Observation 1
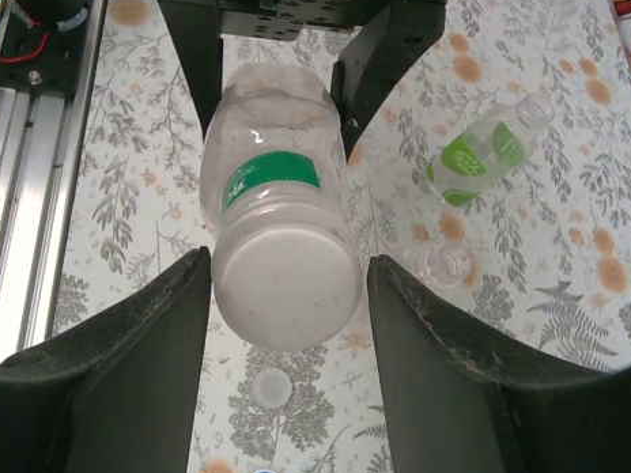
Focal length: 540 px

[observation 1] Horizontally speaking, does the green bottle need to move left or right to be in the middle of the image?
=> left
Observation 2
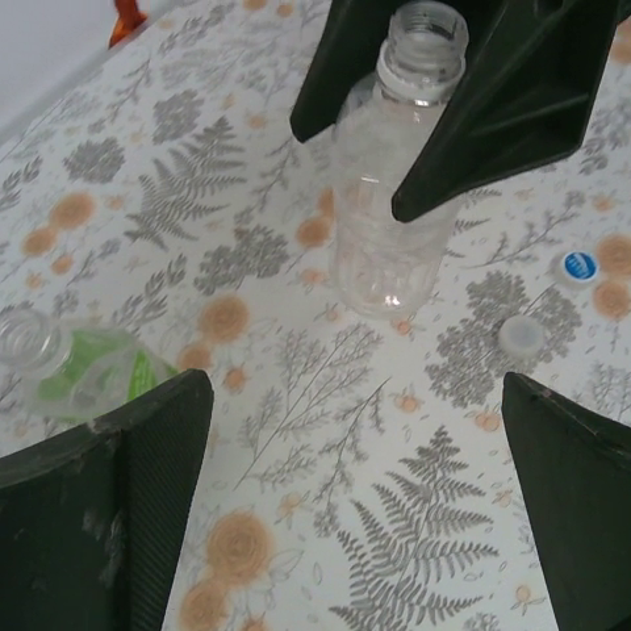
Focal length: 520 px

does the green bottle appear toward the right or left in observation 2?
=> left
